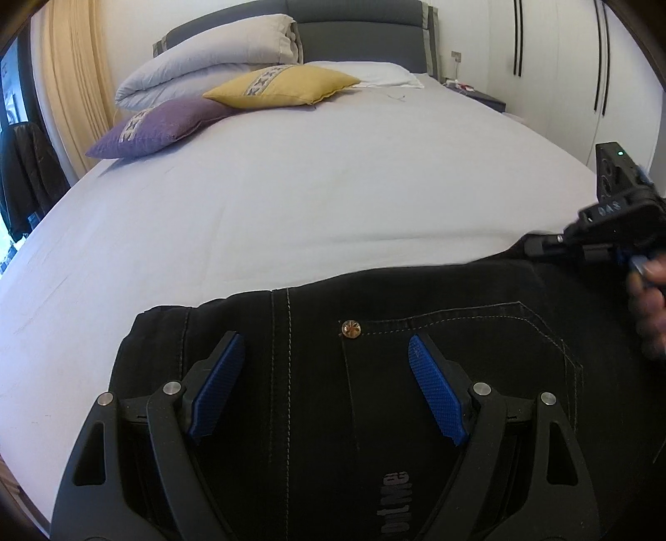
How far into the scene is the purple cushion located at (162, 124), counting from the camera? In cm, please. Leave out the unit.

53.1

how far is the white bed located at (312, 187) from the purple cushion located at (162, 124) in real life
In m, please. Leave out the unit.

0.565

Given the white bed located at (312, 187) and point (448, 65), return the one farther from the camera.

point (448, 65)

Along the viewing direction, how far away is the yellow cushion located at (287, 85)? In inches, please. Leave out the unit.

24.9

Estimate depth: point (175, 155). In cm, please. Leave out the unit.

53.4

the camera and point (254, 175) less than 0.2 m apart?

No.

